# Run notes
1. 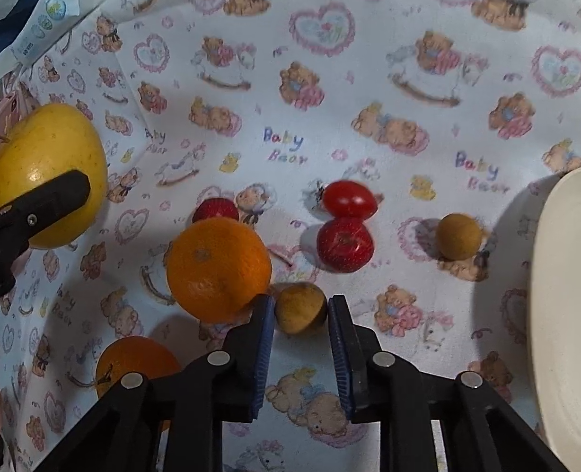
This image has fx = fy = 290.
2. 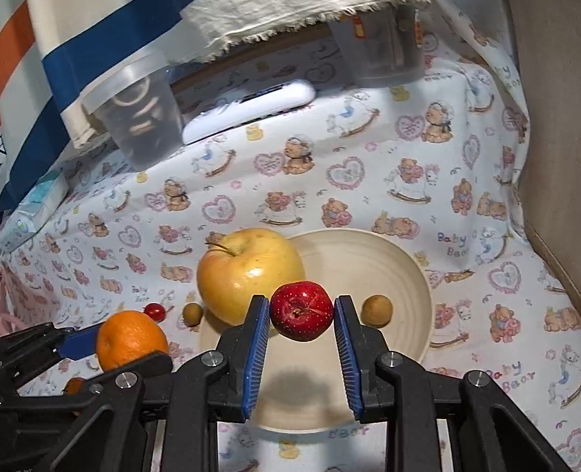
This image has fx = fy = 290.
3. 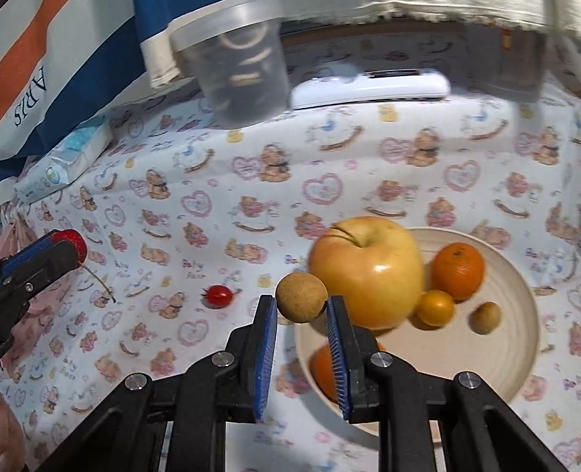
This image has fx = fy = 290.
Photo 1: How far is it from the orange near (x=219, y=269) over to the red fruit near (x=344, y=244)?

57 mm

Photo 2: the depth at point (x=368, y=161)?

255 mm

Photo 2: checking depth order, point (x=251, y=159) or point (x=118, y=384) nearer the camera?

point (x=118, y=384)

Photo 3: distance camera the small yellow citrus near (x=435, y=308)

193 mm

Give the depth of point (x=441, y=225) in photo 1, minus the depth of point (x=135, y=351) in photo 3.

-132 mm

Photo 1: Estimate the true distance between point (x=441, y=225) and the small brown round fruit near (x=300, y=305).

78 mm

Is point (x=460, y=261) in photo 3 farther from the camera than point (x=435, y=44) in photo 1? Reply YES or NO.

YES

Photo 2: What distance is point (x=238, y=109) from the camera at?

247 mm

